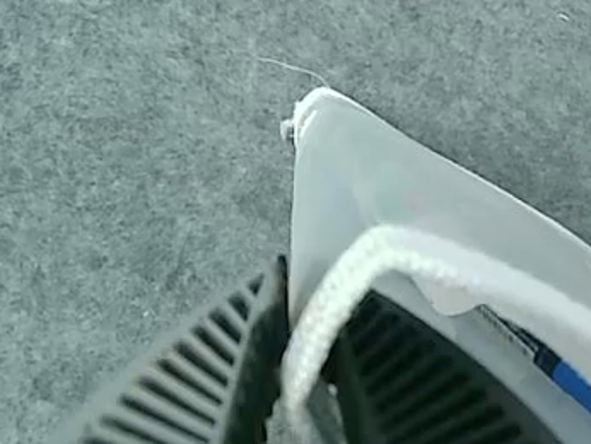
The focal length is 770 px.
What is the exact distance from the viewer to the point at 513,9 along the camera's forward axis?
1.041 feet

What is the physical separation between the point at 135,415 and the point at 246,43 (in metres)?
0.22

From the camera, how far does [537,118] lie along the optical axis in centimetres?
30.7

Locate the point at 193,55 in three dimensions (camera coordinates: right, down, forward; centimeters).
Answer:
(-3.8, -6.2, 29.2)

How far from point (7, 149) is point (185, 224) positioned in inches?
2.64

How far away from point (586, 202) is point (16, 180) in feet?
0.71

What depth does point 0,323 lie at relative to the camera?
27.2 centimetres

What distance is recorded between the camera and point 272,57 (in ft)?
0.96

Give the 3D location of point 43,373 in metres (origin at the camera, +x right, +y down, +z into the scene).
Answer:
(-0.083, 0.050, 0.268)

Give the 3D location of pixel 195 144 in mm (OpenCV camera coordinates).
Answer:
(-36, -28, 283)

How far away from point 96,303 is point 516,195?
0.535 feet

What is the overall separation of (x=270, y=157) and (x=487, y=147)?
0.09 m

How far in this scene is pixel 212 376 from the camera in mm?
105

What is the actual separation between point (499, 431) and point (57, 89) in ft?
0.78

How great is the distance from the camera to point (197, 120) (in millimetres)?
286

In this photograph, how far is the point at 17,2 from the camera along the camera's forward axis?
0.29 m

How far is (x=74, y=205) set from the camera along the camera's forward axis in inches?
10.98

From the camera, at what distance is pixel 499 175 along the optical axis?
30.3 centimetres
